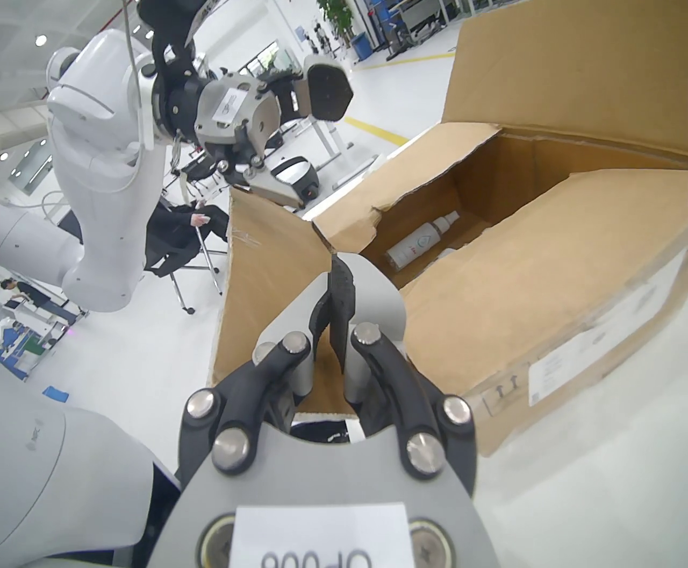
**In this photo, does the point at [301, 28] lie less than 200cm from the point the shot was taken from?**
no

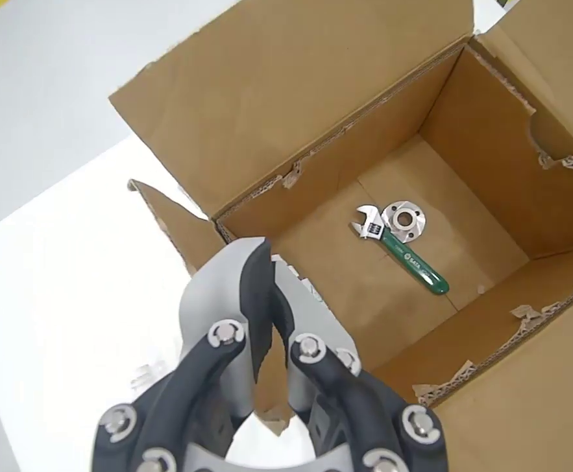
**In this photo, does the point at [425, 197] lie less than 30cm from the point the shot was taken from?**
no

